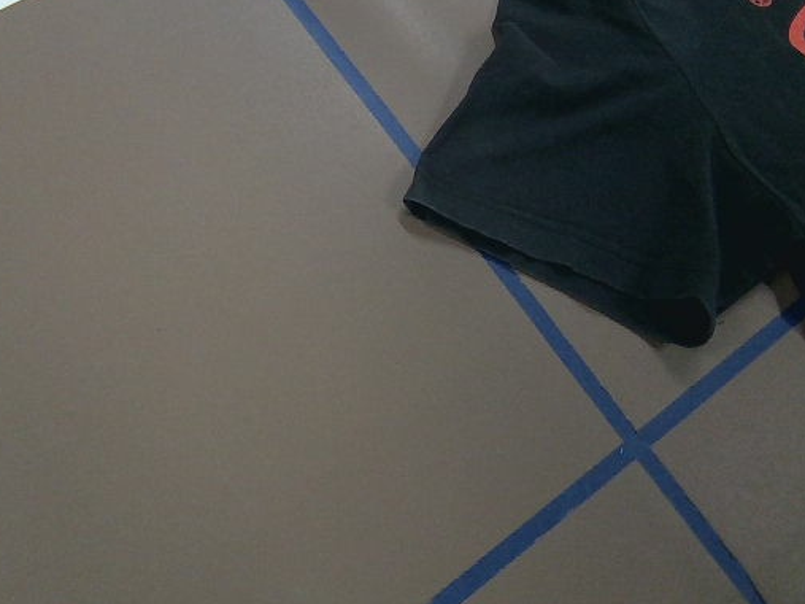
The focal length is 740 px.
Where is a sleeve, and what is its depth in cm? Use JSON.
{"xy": [580, 164], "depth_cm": 42.5}
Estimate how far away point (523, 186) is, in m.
0.42
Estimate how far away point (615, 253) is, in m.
0.41
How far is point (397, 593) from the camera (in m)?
0.35
